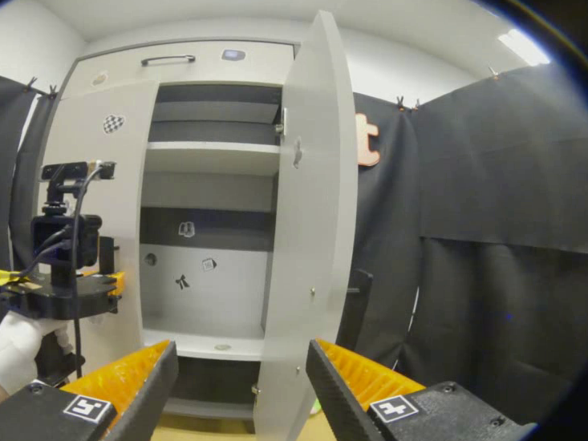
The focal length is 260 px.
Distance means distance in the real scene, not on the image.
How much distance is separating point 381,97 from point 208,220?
45.72 inches

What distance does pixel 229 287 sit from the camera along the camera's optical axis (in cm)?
75.1

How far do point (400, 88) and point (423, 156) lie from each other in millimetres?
517

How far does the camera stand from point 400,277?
3.607 feet

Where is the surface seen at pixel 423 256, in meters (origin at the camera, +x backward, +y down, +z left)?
(-1.100, 0.173, -0.620)

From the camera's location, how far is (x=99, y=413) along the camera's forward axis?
0.135 feet

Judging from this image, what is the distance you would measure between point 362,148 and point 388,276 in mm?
649

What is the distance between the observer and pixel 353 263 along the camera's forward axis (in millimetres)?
1067

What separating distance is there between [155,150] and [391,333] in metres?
1.26

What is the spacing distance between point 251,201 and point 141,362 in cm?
67.1

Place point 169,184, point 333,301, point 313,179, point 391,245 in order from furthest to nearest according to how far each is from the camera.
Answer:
point 391,245
point 169,184
point 313,179
point 333,301

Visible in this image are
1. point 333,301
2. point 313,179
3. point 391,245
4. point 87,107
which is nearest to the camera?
point 333,301

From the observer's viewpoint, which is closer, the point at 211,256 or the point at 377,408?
the point at 377,408

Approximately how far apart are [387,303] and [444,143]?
876mm

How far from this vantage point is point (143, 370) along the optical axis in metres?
0.09

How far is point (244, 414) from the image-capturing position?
19.19 inches

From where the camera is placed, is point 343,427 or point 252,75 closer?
point 343,427

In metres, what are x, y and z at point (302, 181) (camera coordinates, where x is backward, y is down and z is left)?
(-0.287, -0.050, -0.011)

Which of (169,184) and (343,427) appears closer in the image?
(343,427)

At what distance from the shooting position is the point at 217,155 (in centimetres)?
48.6

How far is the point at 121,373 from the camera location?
0.08 metres

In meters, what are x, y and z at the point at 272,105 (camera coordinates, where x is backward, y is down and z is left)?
(-0.559, -0.313, 0.037)

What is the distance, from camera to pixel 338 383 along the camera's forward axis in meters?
0.09
